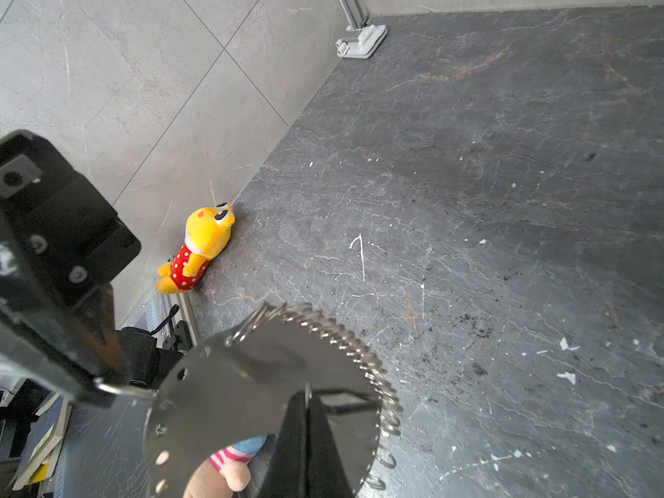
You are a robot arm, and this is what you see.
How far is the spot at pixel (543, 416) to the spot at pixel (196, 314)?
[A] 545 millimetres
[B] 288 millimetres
[A] 545 millimetres
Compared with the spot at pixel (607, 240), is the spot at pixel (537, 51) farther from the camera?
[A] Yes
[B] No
[A] Yes
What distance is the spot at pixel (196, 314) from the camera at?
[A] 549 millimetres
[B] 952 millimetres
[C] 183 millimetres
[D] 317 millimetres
[A] 549 millimetres
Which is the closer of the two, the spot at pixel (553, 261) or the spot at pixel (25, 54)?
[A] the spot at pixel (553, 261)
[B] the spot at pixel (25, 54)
[A] the spot at pixel (553, 261)
